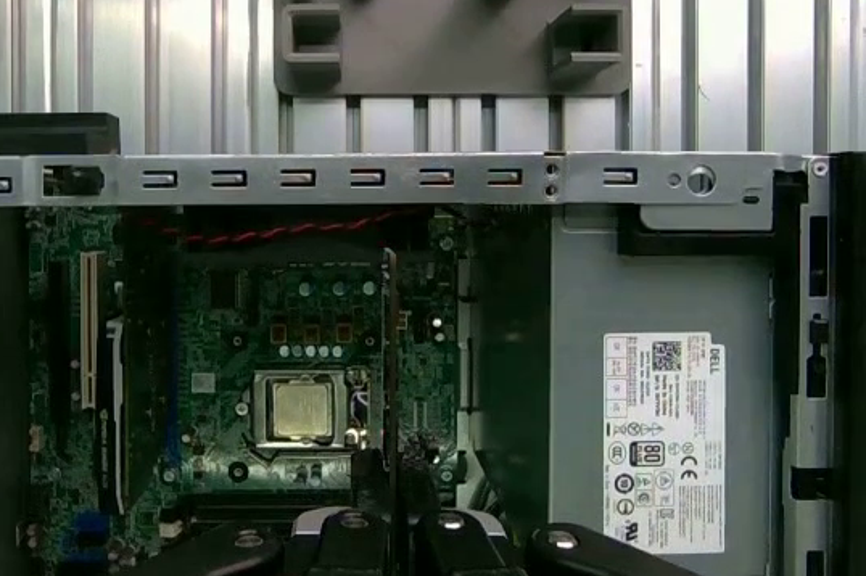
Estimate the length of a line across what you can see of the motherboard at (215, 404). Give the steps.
Physical size ≈ 24.2 cm
Endpoints: (31, 402), (457, 408)
Size in the image = √((457 − 31)² + (408 − 402)²) = 426 px
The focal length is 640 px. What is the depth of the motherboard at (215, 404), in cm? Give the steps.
Distance = focal length × physical size ÷ size in the image = 640 × 24.2 ÷ 426 = 36.4 cm
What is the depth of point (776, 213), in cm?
20.9
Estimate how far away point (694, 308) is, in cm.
21.9
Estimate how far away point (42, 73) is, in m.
0.37
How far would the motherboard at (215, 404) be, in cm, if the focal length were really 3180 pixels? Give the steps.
Distance = focal length × physical size ÷ size in the image = 3180 × 24.2 ÷ 426 = 180.6 cm
